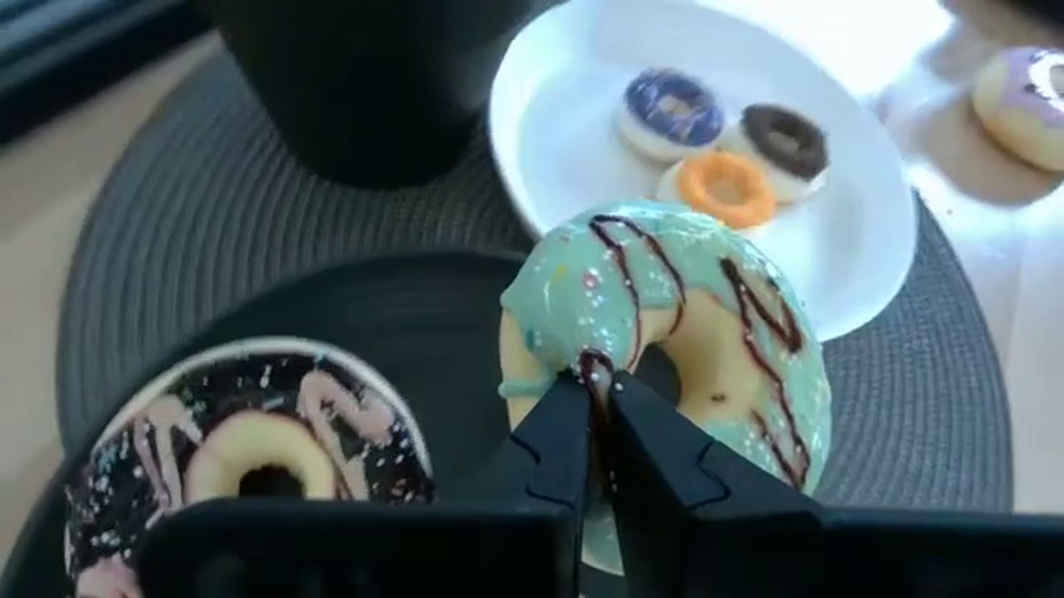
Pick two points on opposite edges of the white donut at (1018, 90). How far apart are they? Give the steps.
Real size ≈ 6.7 cm
Opposite edges: (1017, 49), (1017, 156)
Size in the image = 156 - 49 = 107 px
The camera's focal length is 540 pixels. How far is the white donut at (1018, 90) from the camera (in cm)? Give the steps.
Distance = focal length * real size / size in the image = 540 * 6.7 / 107 = 33.8 cm
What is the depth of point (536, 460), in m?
0.067
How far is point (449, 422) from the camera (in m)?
0.169
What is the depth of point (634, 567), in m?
0.074
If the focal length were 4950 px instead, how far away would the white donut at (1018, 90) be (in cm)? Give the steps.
Distance = focal length * real size / size in the image = 4950 * 6.7 / 107 = 310.0 cm
